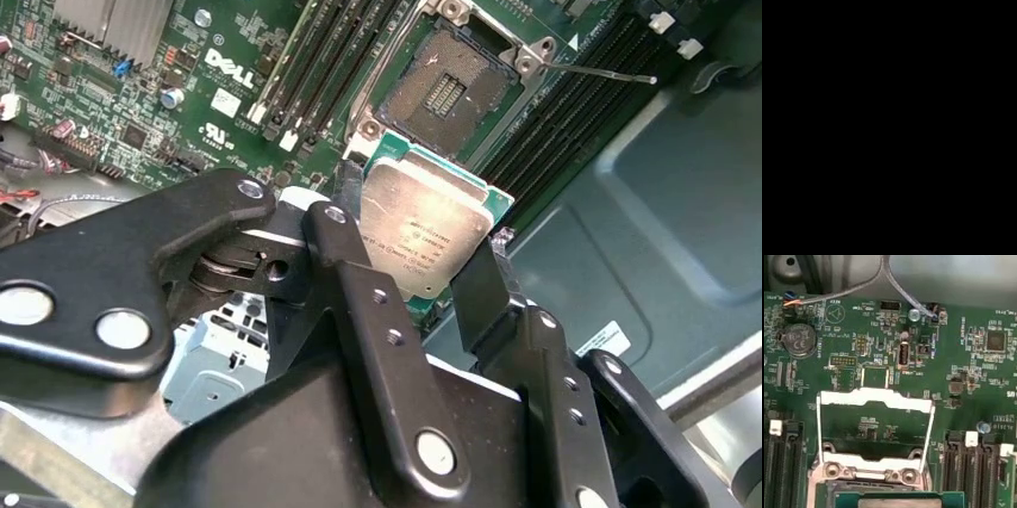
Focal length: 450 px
Checking: how far is the cpu cover at 878,398 from my camera right now?
27.8 cm
What's the camera's distance to pixel 989,264?
30.0 cm
Is pixel 1007,365 less than 10 cm out from the lens? (yes/no)
no
what is distance between pixel 765,398 and the cpu cover at 878,398
7.1 cm
Does pixel 853,373 fall at a range of less than 54 cm from the camera? (yes/no)
yes
Measure the straight-line distance from pixel 939,412 to pixel 917,458.
3.3 cm
What's the z-distance of pixel 939,412 from the camera?
27.9 cm
